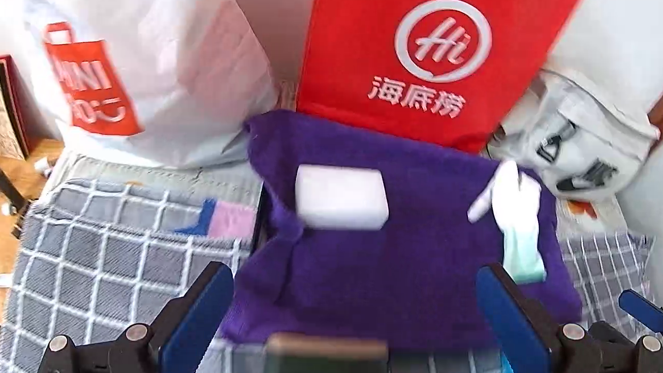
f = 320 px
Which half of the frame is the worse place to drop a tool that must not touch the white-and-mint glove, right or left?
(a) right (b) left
(a)
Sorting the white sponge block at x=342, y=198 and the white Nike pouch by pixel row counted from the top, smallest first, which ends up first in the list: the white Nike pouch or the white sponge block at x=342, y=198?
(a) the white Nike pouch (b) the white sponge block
(a)
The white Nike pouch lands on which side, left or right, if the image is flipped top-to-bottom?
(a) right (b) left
(a)
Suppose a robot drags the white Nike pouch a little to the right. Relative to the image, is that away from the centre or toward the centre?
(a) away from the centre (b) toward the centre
(a)
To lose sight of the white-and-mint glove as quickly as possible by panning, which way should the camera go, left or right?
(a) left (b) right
(a)
